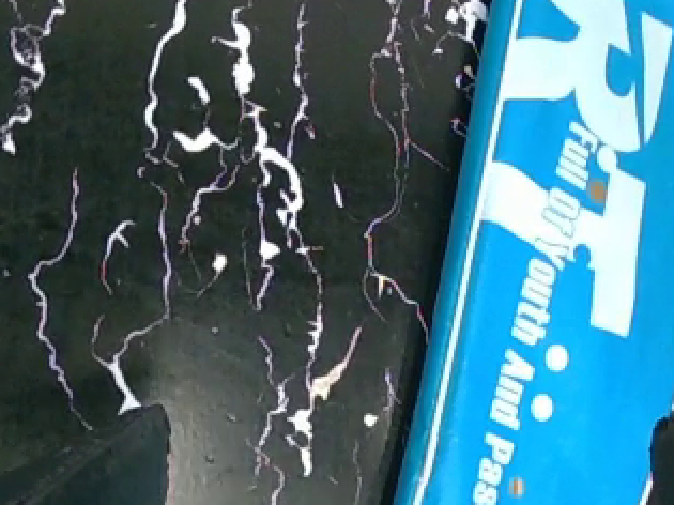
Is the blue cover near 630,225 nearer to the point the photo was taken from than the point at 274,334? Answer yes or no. no
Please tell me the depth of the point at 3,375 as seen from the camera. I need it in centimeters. ~29.3 cm
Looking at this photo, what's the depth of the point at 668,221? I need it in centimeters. ~41.9 cm
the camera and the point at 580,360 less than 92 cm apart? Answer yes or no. yes
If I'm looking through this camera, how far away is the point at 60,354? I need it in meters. ~0.302 m
